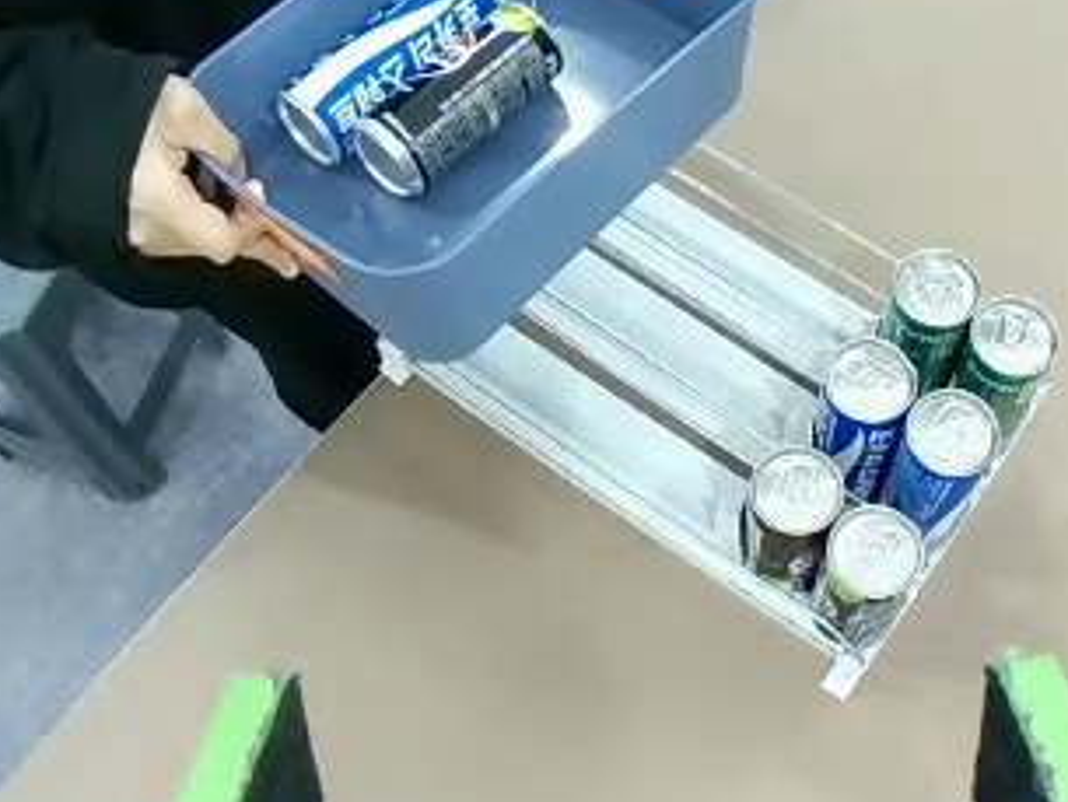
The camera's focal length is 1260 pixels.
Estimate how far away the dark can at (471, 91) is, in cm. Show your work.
Physical span ≈ 11.8 cm
Opposite edges: (372, 176), (543, 32)
Apparent span = sqrt((543 - 372)^2 + (176 - 32)^2) = 224 px
Depth = focal length * physical span / apparent span = 1260 * 11.8 / 224 = 66.4 cm
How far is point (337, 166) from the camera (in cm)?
66.9
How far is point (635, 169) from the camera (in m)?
0.65
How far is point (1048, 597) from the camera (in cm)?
76.1
